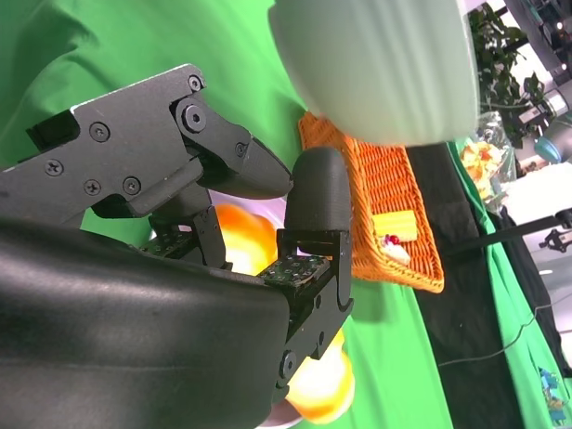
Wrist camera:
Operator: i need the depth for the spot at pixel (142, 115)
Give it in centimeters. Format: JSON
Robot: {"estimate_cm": 9.5}
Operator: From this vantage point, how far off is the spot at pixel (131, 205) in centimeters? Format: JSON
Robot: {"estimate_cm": 9.5}
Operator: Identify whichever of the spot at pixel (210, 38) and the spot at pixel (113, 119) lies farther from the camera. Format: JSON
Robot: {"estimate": "spot at pixel (210, 38)"}
